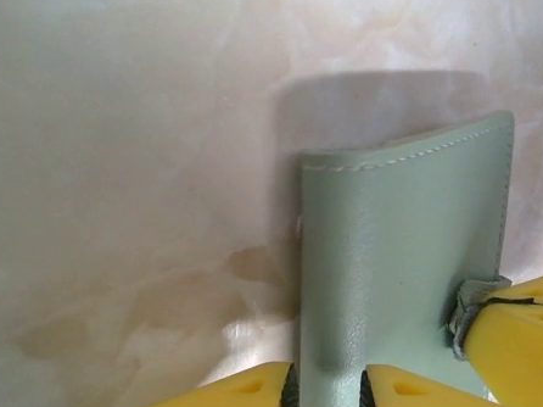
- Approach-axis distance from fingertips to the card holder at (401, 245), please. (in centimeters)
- 2.1 centimeters
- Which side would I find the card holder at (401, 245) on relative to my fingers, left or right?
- right
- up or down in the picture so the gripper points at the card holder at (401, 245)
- up
